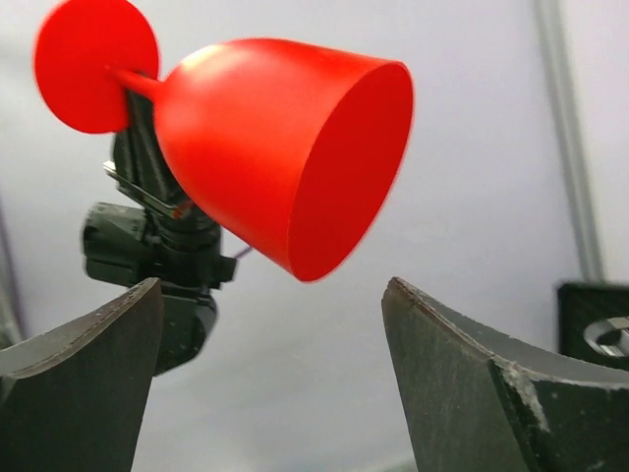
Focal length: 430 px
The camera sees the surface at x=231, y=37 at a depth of 0.684 m.
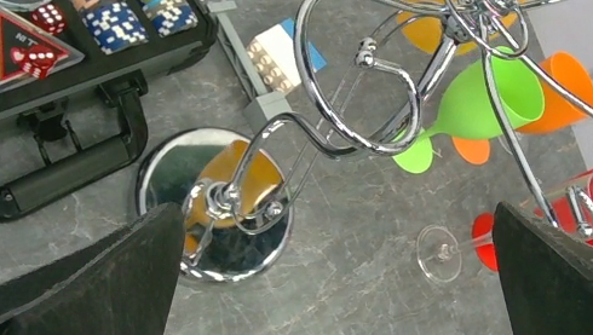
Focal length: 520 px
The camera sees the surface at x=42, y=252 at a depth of 0.402 m.
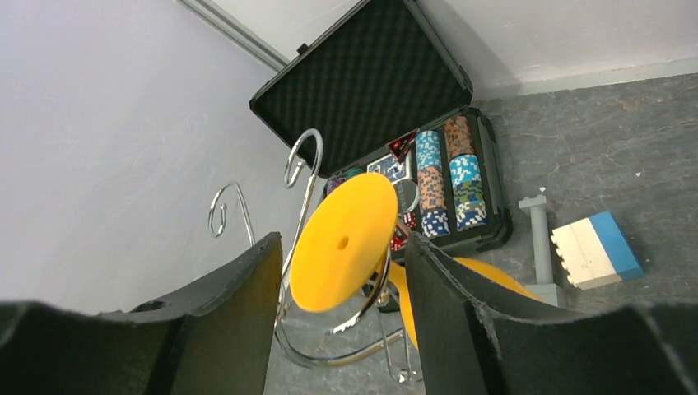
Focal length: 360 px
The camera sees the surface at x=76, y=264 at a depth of 0.594 m.
